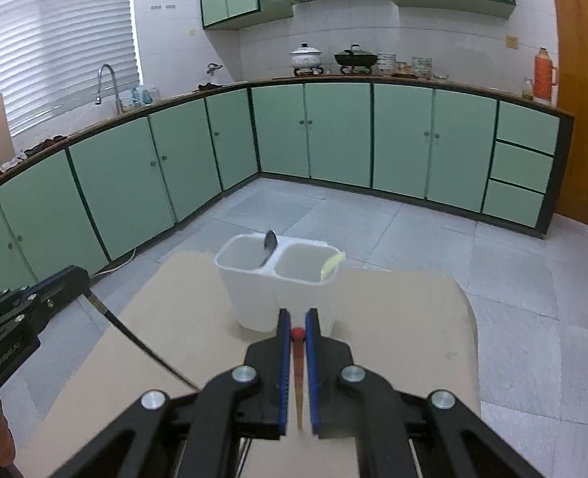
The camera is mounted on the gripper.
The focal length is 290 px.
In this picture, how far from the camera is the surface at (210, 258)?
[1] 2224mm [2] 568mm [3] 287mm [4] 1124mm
2
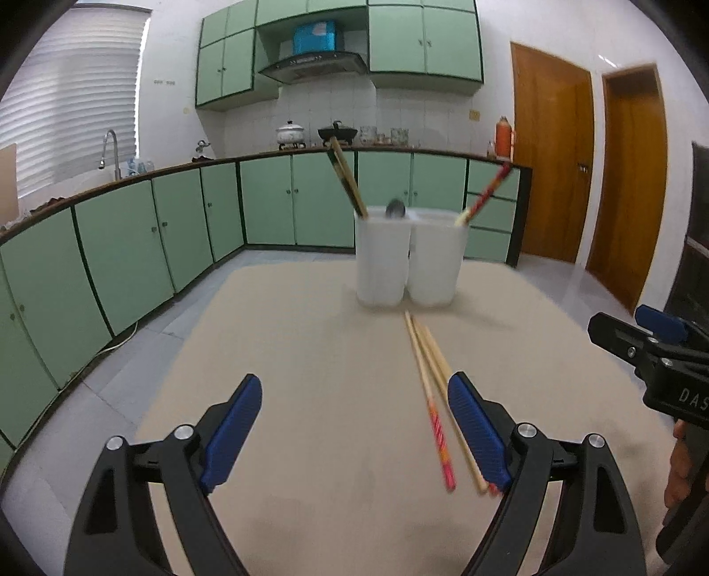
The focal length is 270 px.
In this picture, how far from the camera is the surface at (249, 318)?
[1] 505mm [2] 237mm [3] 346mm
3
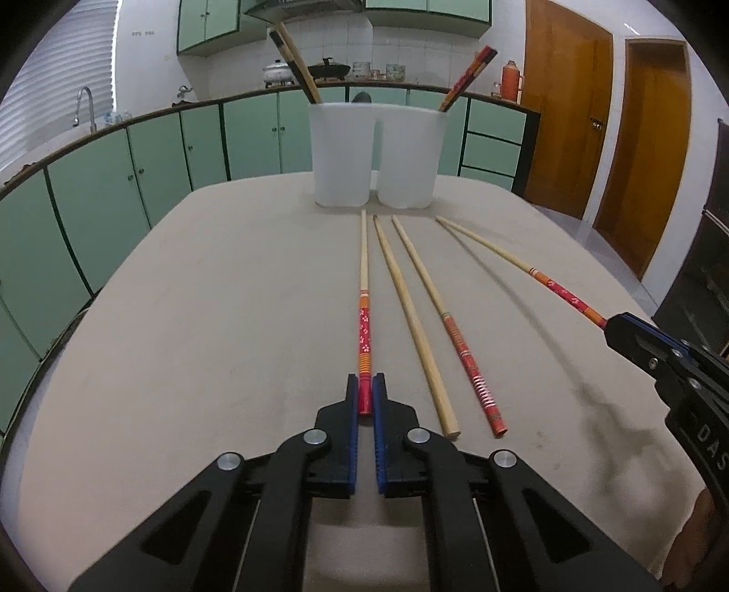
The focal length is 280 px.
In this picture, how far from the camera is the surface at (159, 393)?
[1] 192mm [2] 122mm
2
